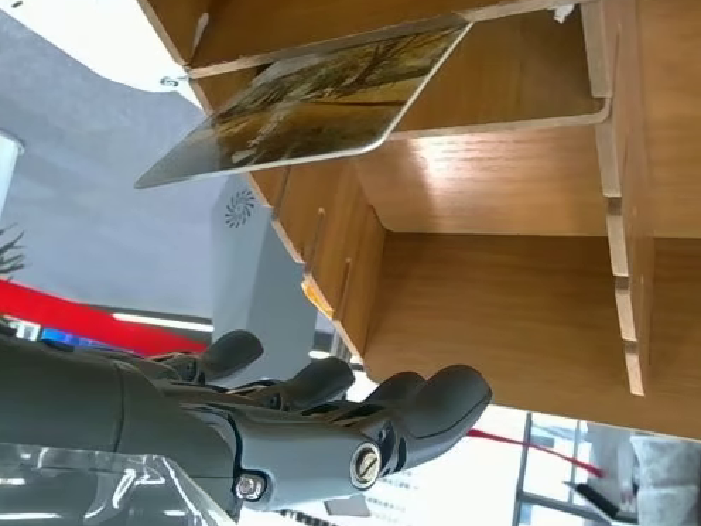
Relative to the camera, is the point at (x=567, y=239) nearer than the point at (x=628, y=501)? True or false? Answer: True.
What is the depth value of the point at (x=681, y=512) in cm? Answer: 63.8 centimeters.
What depth would a depth sensor at the camera report for the point at (x=386, y=190) in cm? Answer: 22.0 centimeters.
How far does the point at (x=270, y=118) lie from the point of view of this shot in cm? Answer: 10.6 centimeters.
How far away from the viewer does the point at (x=303, y=226) sit in cm? Answer: 19.4 centimeters.
Could you estimate how far the point at (x=484, y=205) is from the camera in cm? Answer: 20.9 centimeters.
